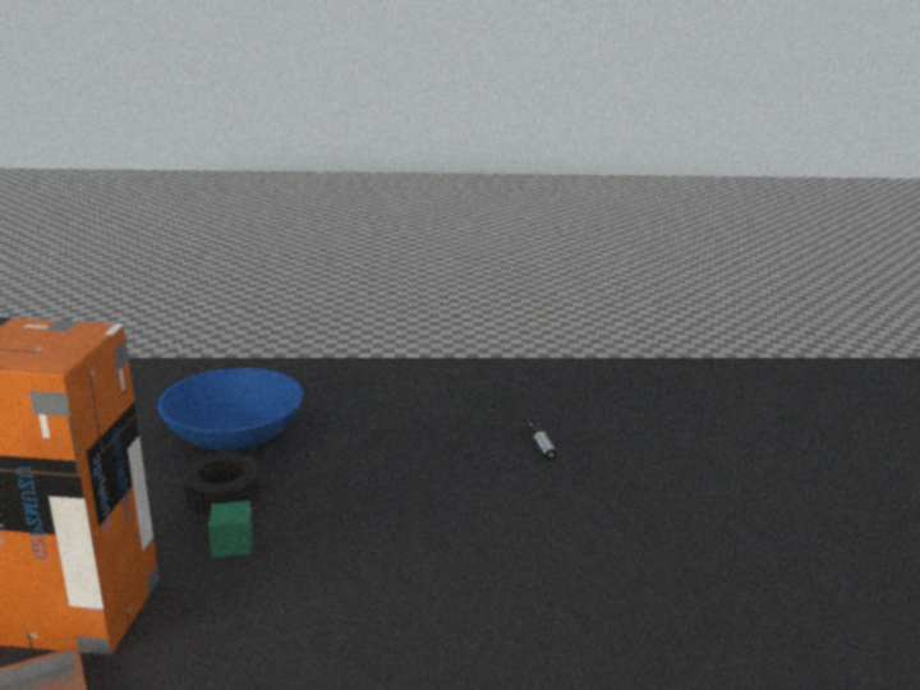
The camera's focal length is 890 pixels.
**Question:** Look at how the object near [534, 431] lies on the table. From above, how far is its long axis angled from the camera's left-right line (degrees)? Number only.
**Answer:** 78

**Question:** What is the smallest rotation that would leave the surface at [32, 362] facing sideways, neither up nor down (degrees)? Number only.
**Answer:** 90

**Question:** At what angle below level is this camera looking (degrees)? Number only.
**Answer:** 23

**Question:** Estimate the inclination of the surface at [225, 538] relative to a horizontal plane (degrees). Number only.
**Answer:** 90

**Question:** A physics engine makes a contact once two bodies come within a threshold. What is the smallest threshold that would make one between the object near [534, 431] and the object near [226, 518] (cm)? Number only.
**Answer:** 22.1

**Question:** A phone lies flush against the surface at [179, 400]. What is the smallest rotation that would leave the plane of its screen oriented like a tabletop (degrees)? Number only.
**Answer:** 60

